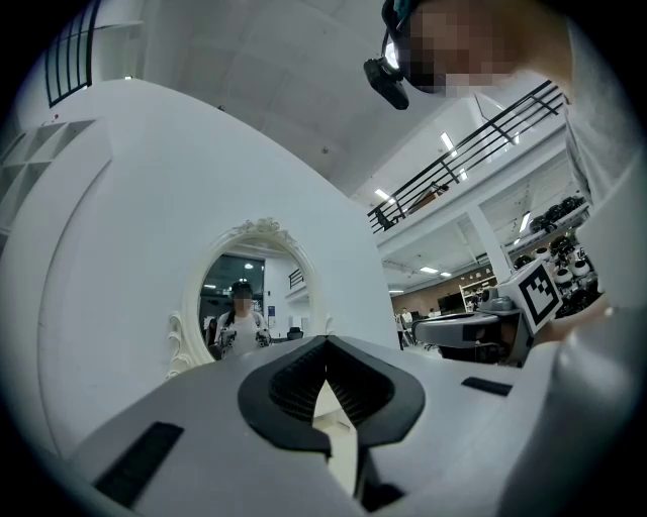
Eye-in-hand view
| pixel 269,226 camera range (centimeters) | 65.0 |
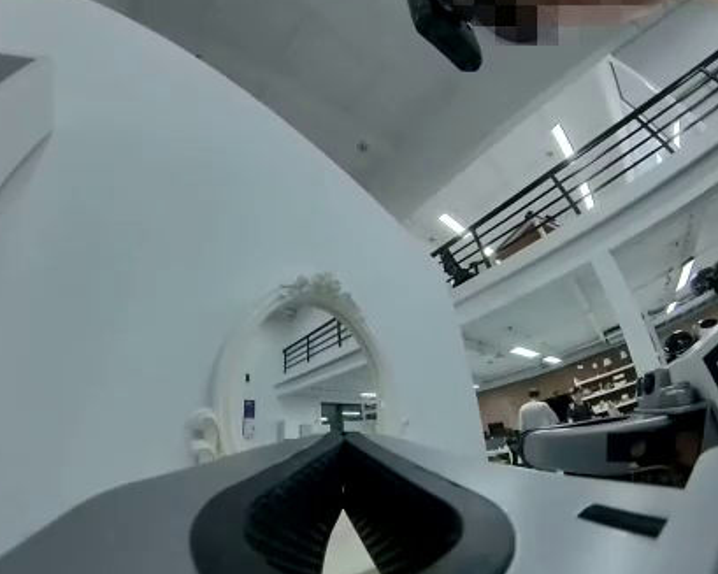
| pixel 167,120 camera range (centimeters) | 76.7 |
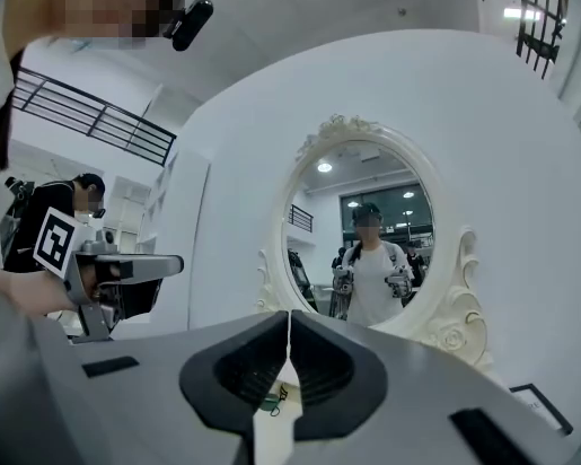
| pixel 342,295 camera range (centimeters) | 45.5 |
